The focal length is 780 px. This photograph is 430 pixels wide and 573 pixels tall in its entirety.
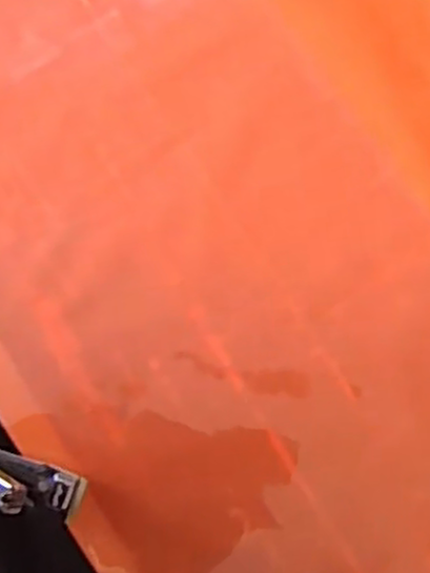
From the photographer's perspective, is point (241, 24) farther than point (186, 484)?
Yes

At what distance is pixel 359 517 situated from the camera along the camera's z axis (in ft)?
1.151

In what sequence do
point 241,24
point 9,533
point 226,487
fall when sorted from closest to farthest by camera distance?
1. point 226,487
2. point 241,24
3. point 9,533

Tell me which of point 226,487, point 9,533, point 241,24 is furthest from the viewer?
point 9,533

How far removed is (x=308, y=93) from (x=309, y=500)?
19.6cm

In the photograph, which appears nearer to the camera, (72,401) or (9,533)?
(72,401)

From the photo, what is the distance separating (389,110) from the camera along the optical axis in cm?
38.1

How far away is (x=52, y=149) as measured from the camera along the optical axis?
15.24 inches

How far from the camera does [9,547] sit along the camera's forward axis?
0.537 m

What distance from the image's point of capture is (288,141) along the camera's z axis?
1.254ft

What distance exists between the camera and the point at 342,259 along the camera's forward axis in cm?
36.9

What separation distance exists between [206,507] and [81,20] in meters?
0.246

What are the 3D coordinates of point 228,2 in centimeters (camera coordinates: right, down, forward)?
(0.8, -14.4, 40.0)

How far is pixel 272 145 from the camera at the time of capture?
38.2 centimetres

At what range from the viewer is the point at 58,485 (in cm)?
35.0

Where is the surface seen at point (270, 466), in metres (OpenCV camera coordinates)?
(0.026, 0.082, 0.357)

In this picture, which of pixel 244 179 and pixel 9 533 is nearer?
pixel 244 179

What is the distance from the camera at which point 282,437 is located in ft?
1.177

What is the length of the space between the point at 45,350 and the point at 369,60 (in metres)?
0.210

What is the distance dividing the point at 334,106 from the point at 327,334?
0.113 metres

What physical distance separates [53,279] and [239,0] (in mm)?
168

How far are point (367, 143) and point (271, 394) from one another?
131 millimetres

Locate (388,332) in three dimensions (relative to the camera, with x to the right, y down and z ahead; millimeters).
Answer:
(82, 22, 362)
